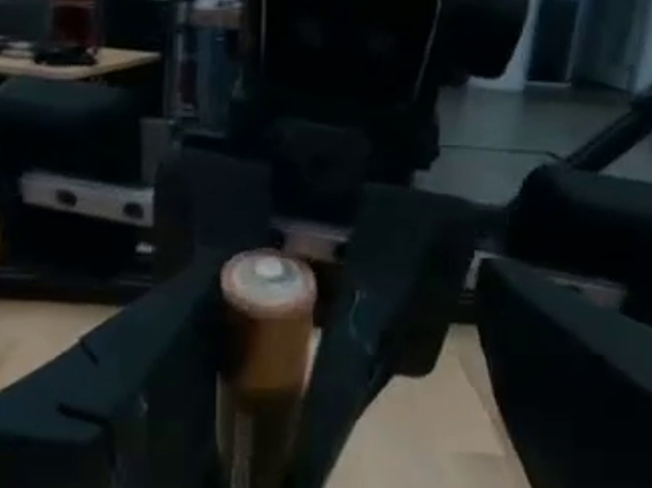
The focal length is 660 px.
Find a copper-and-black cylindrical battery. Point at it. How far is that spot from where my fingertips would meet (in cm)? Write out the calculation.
Where the fingertips would meet: at (345, 289), depth ≈ 11.0 cm
Copper-and-black cylindrical battery: at (269, 283), depth ≈ 9.4 cm
Forward = object depth − fingertip depth = 9.4 − 11.0 = -1.6 cm
Right of the fingertips ≈ -1.2 cm
Down from the fingertips ≈ -0.4 cm
Total distance = √(forward² + right² + down²) = √((-1.6)² + (-1.2)² + (-0.4)²) = 2.0 cm
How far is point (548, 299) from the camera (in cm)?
8.7
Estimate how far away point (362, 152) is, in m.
0.173
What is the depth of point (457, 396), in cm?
46.2
